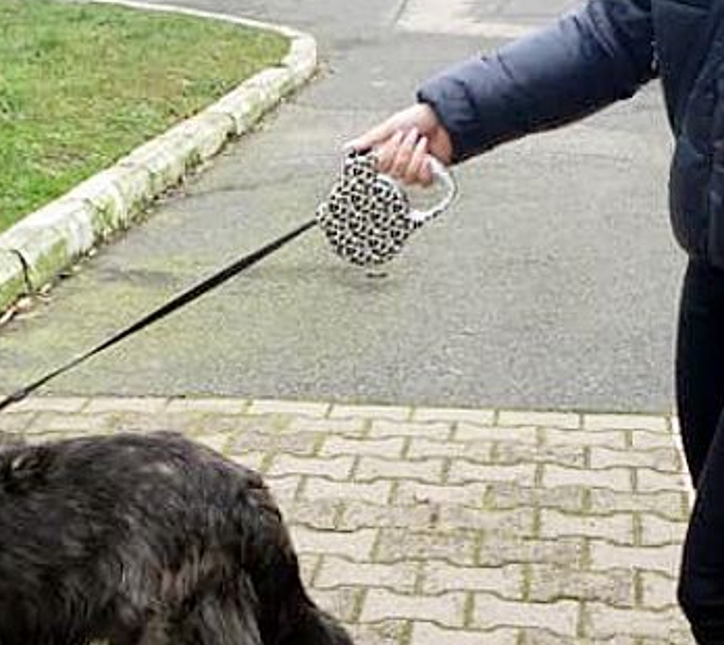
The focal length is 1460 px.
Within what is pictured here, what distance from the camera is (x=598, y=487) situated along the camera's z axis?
14.3ft

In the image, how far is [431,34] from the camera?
1199cm

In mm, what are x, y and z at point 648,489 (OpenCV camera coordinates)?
(846, 493, 4349)

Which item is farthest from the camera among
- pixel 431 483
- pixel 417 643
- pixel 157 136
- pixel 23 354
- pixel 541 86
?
pixel 157 136

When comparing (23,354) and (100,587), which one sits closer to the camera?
(100,587)

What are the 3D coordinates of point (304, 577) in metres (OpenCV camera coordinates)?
(-0.15, 0.67, 3.89)

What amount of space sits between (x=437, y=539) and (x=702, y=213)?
199 centimetres

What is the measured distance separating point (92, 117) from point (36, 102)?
45 centimetres

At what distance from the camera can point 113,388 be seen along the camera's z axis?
16.8 feet

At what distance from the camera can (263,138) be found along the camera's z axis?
8.68 meters

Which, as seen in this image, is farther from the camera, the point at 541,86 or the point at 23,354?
the point at 23,354

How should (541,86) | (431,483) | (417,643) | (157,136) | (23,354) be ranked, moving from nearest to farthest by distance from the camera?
(541,86) < (417,643) < (431,483) < (23,354) < (157,136)

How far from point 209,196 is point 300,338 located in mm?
2058

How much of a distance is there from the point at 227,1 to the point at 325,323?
28.5 feet

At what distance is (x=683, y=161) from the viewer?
231 centimetres

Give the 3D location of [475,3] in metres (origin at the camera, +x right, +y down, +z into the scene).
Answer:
(1.05, -2.97, 13.45)

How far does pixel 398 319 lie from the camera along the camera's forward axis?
5769 mm

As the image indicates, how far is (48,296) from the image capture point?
5.97m

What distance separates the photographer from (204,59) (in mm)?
10164

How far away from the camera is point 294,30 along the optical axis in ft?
39.8

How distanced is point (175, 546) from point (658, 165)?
5.60 metres

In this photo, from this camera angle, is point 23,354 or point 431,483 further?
point 23,354

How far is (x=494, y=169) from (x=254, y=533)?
5.20 meters
